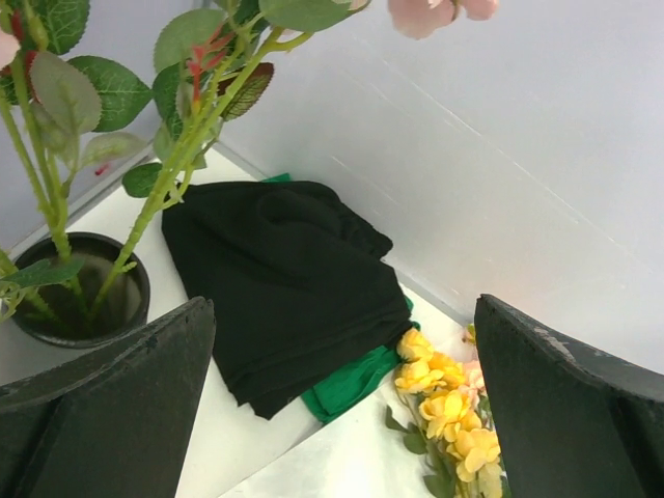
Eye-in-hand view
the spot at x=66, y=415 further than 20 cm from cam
no
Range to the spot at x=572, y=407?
8.1 cm
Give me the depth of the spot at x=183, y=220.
50.4 cm
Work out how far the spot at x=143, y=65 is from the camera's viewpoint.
47.5 cm
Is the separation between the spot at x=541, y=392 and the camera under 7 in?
yes
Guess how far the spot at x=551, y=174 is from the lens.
49.7 cm
